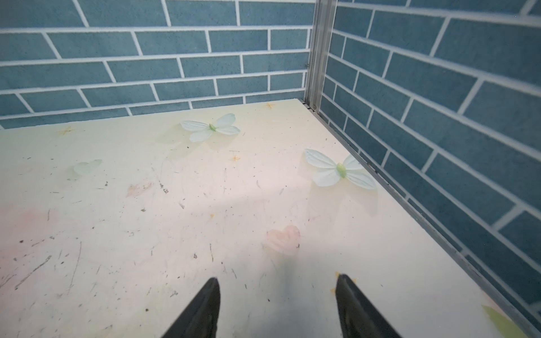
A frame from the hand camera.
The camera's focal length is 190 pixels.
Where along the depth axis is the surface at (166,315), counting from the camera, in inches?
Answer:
Its depth is about 5.9 inches.
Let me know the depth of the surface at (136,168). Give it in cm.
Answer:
It's about 27.1 centimeters away.
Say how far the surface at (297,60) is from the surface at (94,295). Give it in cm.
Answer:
Close to 49.8 centimeters.
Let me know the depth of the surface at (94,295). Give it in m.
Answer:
Estimated at 0.159 meters.
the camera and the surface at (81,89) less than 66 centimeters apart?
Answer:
Yes
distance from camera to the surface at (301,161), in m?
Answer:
Roughly 0.293 meters.
